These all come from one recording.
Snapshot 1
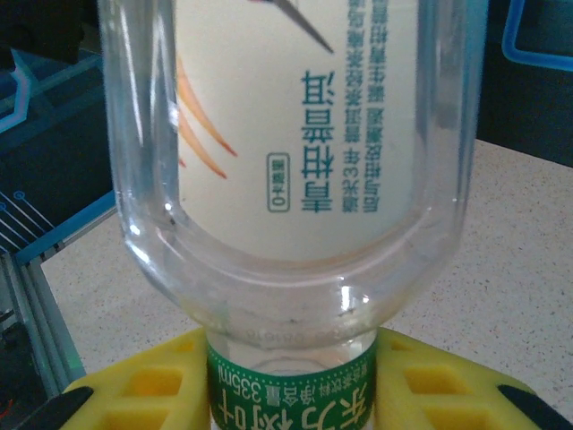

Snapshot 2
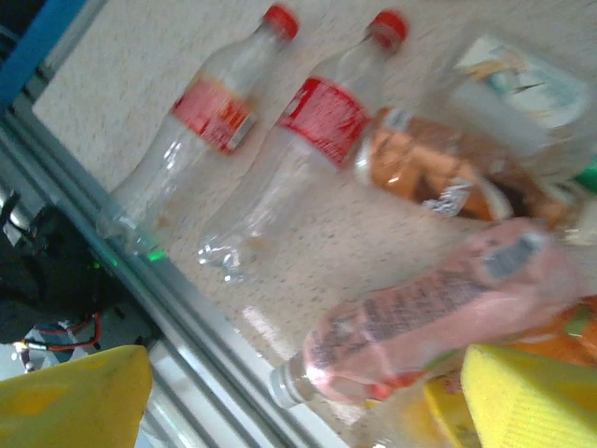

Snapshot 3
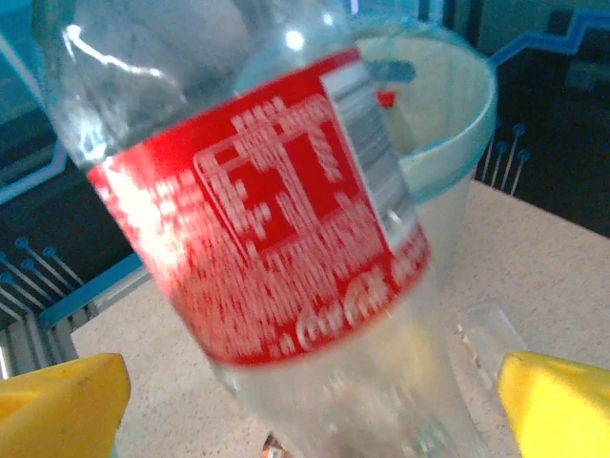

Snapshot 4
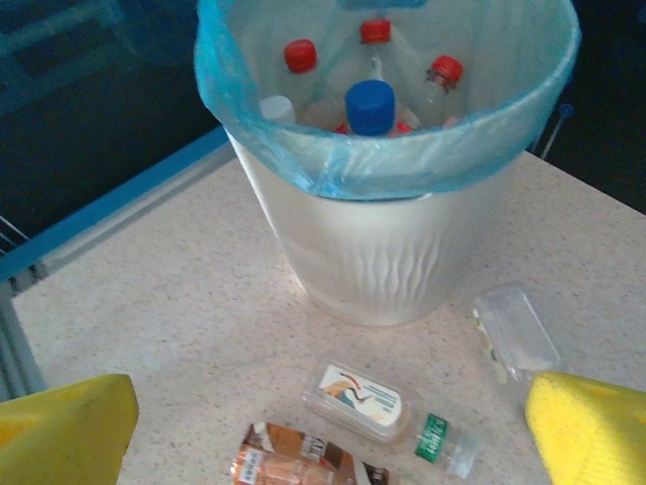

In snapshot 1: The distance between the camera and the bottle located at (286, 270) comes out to 6 centimetres.
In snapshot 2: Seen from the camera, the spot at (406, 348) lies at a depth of 22 centimetres.
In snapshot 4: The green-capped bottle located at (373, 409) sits 36 centimetres from the camera.
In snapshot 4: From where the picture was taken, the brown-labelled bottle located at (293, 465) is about 34 centimetres away.
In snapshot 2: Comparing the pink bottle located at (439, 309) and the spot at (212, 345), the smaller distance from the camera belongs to the pink bottle located at (439, 309).
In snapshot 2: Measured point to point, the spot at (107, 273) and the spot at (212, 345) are 13 centimetres apart.
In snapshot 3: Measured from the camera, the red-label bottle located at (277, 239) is 6 centimetres away.
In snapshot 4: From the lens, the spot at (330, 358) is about 45 centimetres away.
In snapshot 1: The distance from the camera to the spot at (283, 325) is 6 centimetres.
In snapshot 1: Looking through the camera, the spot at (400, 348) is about 8 centimetres away.
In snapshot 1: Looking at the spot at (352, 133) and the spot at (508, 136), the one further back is the spot at (508, 136).
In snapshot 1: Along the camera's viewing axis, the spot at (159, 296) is 54 centimetres out.
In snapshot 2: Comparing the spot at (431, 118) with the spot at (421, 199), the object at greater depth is the spot at (431, 118).
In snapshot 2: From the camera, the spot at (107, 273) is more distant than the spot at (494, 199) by 13 centimetres.
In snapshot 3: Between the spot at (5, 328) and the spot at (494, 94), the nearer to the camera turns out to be the spot at (494, 94).
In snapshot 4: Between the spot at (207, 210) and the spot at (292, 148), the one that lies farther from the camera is the spot at (207, 210).
